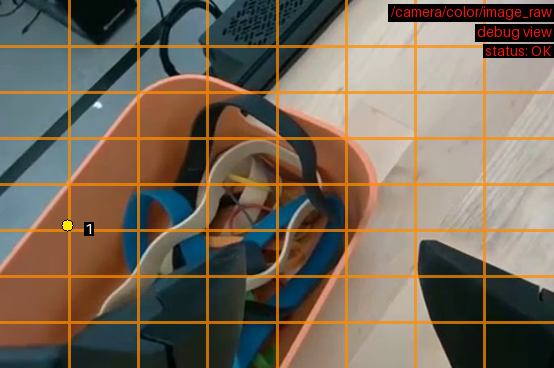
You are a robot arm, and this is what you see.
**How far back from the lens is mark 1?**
21.7 centimetres

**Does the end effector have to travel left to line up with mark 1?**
yes

